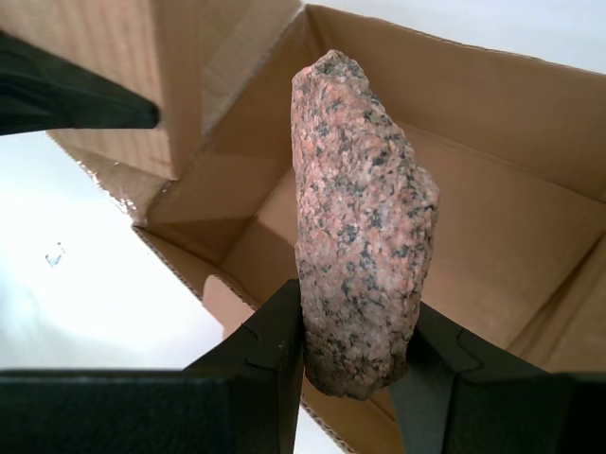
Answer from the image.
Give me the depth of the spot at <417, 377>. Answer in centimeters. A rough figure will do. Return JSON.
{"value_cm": 7}

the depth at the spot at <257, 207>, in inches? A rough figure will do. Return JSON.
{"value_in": 13}

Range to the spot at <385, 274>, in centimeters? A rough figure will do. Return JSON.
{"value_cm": 7}

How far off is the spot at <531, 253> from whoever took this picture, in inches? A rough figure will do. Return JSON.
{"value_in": 10}

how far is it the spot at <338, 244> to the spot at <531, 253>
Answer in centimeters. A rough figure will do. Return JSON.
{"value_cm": 22}

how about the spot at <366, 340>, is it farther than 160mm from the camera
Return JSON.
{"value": false}

